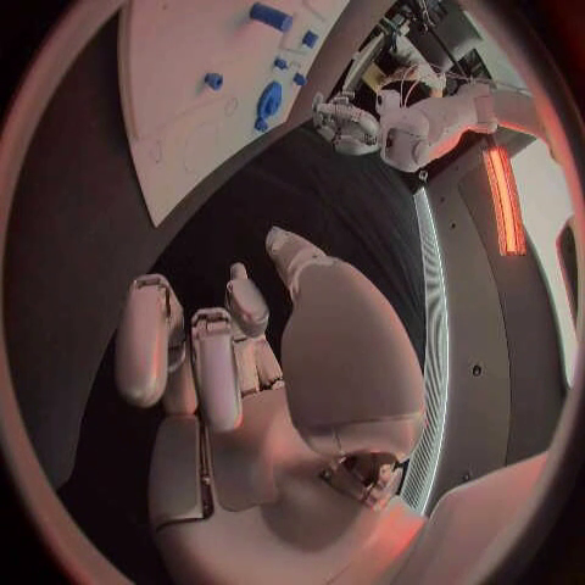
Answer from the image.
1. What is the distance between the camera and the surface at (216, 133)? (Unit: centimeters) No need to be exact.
17
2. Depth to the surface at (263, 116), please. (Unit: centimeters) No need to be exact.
23
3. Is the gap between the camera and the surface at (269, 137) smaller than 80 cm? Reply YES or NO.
YES
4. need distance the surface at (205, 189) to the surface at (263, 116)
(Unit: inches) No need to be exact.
6
